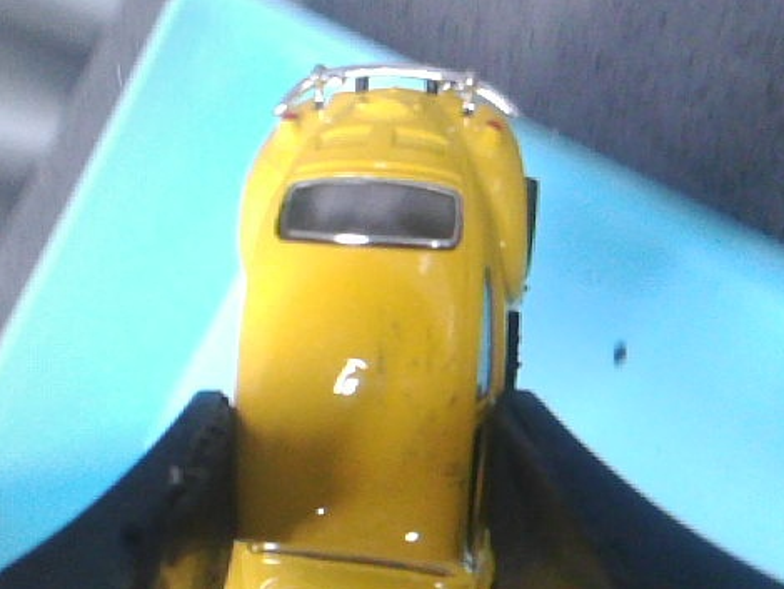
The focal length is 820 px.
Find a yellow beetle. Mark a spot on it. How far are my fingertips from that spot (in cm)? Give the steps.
Where the fingertips would meet: pixel (358, 492), depth ≈ 11.6 cm
Yellow beetle: pixel (387, 207), depth ≈ 10.9 cm
Ahead = object depth − fingertip depth = 10.9 − 11.6 = -0.7 cm
Right of the fingertips ≈ 0.4 cm
Down from the fingertips ≈ -4.0 cm
Straight-line distance = √(ahead² + right² + down²) = √((-0.7)² + 0.4² + (-4.0)²) = 4.1 cm
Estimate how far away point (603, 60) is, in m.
0.316
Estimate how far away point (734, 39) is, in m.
0.291
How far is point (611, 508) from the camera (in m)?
0.080
